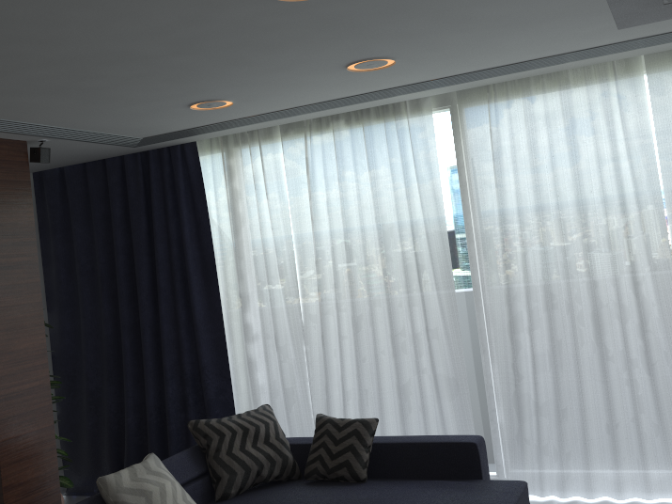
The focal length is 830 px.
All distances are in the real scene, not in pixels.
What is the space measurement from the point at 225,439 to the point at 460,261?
188 cm

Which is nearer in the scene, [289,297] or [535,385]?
[535,385]

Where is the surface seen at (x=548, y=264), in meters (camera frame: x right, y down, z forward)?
(1.28, 0.07, 5.07)

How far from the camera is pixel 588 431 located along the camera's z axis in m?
5.05

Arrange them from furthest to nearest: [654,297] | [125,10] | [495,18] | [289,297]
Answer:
[289,297] → [654,297] → [495,18] → [125,10]

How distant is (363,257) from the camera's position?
18.5 ft

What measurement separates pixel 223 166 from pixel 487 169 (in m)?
1.92

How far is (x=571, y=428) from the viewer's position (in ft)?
16.8

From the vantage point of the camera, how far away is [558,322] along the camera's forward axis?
5.09 meters

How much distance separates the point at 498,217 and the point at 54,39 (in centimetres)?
302

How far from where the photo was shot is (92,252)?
21.1 feet

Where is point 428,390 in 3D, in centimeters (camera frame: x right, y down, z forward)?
(60, 90, 550)

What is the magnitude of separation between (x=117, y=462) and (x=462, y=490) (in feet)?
10.0

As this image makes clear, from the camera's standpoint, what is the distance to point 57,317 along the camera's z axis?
6.53 meters

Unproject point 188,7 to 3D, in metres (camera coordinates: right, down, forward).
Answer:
(-0.52, -0.86, 2.87)

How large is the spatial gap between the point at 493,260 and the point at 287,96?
167 cm

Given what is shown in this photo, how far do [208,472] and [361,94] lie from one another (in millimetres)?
2404

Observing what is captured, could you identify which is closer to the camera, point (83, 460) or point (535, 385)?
point (535, 385)

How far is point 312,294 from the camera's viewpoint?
228 inches

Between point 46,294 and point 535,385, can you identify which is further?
point 46,294

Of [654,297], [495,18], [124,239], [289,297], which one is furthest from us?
[124,239]

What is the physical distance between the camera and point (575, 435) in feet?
16.8

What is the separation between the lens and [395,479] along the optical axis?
4.87 m
